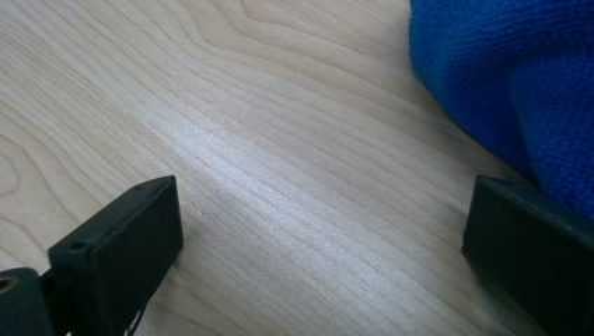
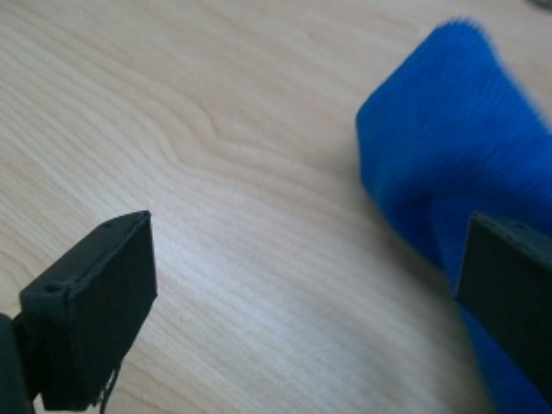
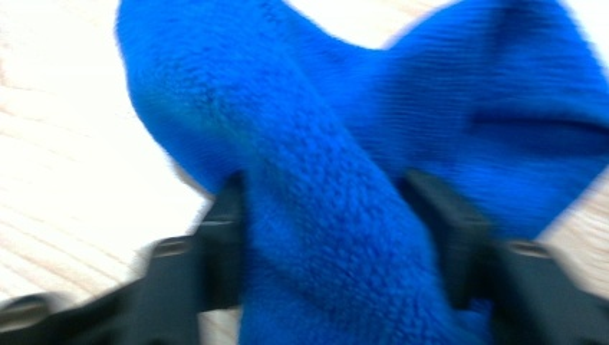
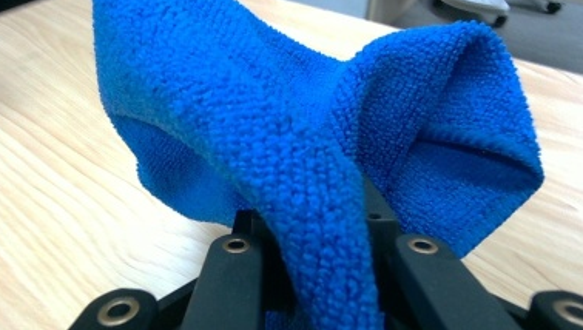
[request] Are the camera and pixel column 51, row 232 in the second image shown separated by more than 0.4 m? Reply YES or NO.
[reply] NO
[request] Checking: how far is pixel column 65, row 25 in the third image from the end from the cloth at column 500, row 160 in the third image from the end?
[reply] My estimate is 0.292 m.
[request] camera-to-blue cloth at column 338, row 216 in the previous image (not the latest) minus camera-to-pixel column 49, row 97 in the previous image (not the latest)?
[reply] Close to -0.064 m.
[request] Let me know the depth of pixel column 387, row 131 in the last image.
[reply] Roughly 0.105 m from the viewpoint.
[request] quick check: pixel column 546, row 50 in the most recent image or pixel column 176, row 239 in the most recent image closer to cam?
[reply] The nearer one is pixel column 176, row 239 in the most recent image.
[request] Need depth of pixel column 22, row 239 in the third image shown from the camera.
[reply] Close to 0.105 m.
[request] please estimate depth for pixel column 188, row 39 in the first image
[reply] Close to 0.140 m.
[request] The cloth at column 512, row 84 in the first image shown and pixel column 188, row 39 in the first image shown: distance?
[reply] About 0.129 m, straight-line.
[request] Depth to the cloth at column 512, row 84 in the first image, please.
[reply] Its depth is about 0.084 m.
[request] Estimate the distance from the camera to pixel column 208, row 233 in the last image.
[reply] About 0.212 m from the camera.
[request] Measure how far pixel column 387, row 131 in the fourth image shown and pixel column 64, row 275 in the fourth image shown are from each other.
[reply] Looks like 0.202 m.
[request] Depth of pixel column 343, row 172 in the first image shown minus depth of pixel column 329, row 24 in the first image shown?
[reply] That's about -0.035 m.
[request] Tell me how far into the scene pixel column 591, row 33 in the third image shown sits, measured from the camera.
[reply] I'd say 0.164 m.
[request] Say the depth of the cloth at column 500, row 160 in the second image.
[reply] That's 0.120 m.
